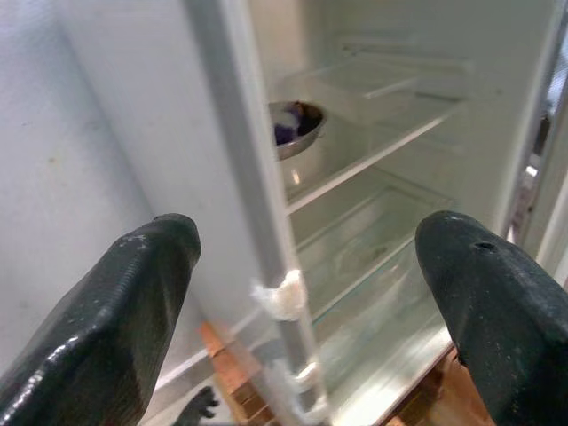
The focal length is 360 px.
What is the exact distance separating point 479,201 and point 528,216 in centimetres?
6.8

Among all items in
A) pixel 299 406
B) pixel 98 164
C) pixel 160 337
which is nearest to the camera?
pixel 160 337

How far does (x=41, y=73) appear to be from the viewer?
0.51 meters

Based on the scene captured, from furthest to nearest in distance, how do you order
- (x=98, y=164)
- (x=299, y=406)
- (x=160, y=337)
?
(x=98, y=164)
(x=299, y=406)
(x=160, y=337)

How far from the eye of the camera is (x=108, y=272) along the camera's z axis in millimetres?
67

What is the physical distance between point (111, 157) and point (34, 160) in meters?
0.11

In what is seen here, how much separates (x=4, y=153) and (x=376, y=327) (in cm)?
66.9

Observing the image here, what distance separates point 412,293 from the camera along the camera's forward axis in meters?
0.71

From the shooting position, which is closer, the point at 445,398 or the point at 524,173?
the point at 524,173

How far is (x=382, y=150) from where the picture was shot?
0.47 m

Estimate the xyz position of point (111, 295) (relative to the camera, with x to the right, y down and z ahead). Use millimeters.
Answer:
(-30, 14, 61)

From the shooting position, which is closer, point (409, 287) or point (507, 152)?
point (507, 152)

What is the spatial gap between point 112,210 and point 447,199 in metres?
0.58

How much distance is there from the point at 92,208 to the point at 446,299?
0.65m

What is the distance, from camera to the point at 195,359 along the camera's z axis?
89.9cm

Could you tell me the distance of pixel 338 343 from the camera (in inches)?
25.39

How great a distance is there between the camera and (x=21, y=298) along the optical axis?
1.997 ft

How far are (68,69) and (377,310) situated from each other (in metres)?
0.64

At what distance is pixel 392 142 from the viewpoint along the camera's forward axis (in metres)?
0.48

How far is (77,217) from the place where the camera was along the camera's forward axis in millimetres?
610

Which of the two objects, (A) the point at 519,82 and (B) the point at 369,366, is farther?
(B) the point at 369,366

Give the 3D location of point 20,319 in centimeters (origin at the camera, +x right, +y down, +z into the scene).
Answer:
(-46.3, 18.5, 62.1)

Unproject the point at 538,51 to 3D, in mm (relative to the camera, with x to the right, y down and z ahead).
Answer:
(287, -184, 415)
